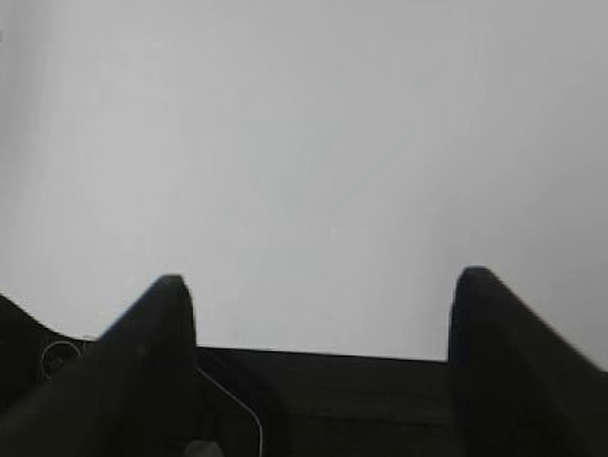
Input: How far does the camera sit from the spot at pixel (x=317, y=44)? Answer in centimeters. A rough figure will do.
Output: 38
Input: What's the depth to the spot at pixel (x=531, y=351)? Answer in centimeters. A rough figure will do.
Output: 9
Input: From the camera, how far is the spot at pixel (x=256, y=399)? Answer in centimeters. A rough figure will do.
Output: 103
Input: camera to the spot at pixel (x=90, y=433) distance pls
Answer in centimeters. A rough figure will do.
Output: 8
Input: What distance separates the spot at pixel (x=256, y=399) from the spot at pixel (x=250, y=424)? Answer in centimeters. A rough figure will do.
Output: 8
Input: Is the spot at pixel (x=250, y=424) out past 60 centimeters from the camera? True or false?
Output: True.
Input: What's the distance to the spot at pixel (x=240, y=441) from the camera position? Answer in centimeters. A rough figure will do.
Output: 95
